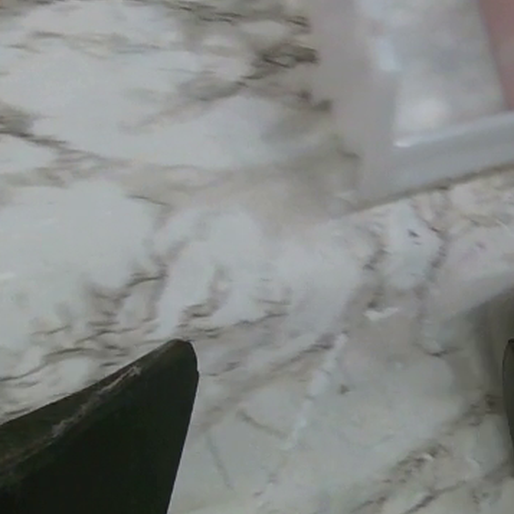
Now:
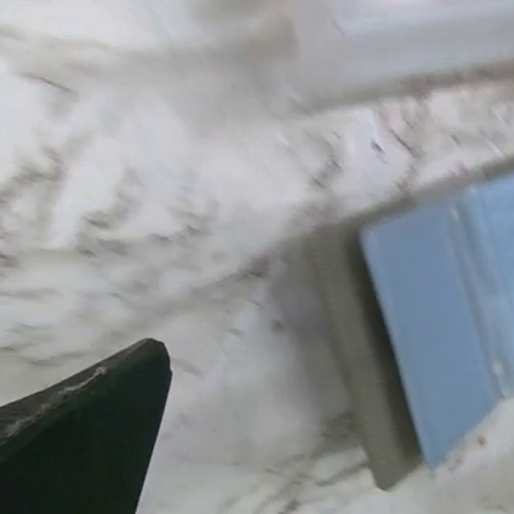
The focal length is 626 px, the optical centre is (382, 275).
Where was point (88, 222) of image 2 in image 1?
[189, 315]
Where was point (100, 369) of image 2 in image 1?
on the gripper
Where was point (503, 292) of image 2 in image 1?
moved
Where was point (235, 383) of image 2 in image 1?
[312, 442]
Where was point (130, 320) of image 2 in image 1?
[224, 394]
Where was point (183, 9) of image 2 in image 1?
[255, 134]
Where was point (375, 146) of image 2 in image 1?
[411, 233]
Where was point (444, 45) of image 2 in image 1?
[469, 152]
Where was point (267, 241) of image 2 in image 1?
[331, 318]
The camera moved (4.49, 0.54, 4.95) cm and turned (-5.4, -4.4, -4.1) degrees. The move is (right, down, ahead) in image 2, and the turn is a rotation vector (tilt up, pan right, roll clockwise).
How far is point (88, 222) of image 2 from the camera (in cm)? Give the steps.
Same point in image 1: (189, 315)
Lens distortion: small
With the camera's turn undone = (189, 315) rotated by (5.4, 4.4, 4.1) degrees = (240, 244)
Shift in x = 240 - 88 = 152 px
Pixels from centre = 240 - 382 = -142 px
Depth = (focal length * move right - pixels from centre * move ahead) / shift = (626 * 4.49 - (-142) * 4.95) / 152 = (2810.74 - (-702.9)) / 152 = 3513.64 / 152 = 23.1 cm
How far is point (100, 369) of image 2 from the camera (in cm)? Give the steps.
Same point in image 1: it moves with the camera, so can't triangulate
Estimated depth: about 11.8 cm
